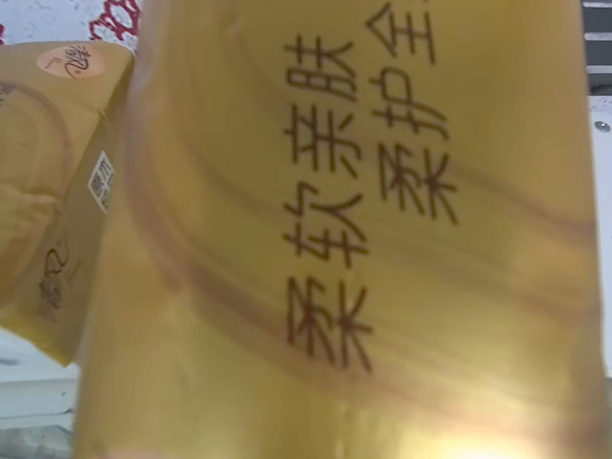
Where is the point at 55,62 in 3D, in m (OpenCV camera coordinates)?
(-0.126, -0.080, 0.199)

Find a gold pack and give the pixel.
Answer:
(354, 227)

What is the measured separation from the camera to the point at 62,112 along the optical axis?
18.1 centimetres

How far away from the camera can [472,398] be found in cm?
4.7

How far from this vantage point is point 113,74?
8.29 inches

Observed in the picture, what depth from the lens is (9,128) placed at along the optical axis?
16.8 centimetres

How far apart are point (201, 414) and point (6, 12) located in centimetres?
48.8

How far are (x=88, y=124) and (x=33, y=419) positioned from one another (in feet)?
0.41

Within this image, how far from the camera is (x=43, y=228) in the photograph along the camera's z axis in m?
0.15

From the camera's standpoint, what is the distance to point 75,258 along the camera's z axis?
0.17m

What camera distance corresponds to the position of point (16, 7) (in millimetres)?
380

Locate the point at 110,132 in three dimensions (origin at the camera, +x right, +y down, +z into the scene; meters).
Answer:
(-0.100, -0.048, 0.201)

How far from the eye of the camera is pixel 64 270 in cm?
16.5
